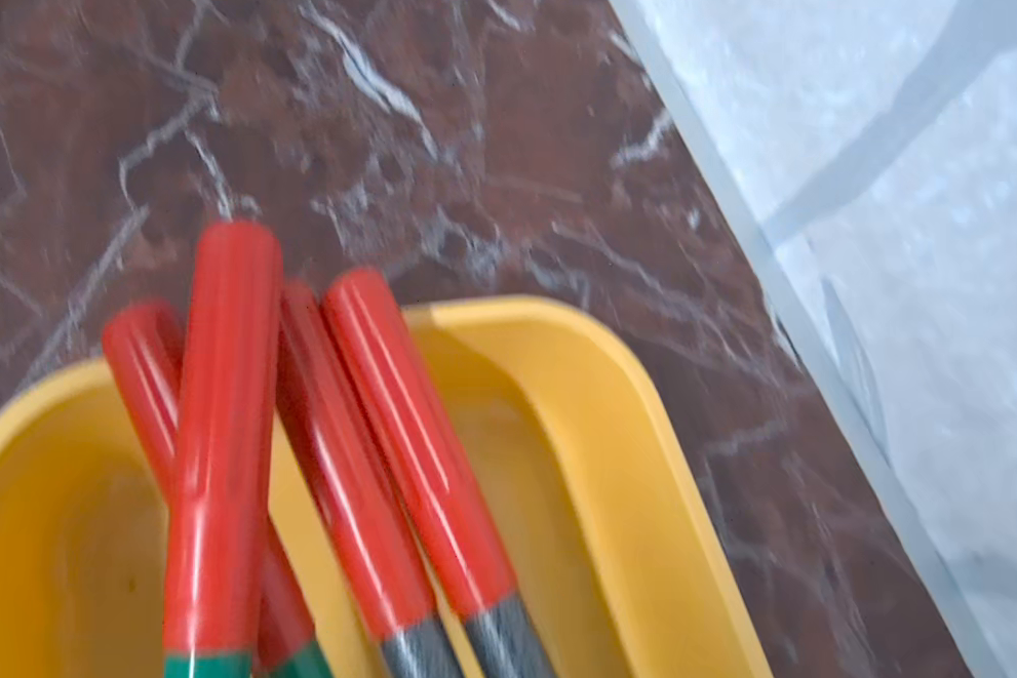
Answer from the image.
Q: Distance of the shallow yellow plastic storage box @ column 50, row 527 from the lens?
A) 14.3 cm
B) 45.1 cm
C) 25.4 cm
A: C)
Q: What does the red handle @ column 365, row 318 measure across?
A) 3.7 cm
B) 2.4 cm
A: B)
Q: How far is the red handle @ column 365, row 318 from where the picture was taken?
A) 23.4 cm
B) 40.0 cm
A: A)
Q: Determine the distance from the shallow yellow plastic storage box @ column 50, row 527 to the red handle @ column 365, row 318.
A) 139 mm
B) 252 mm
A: A)
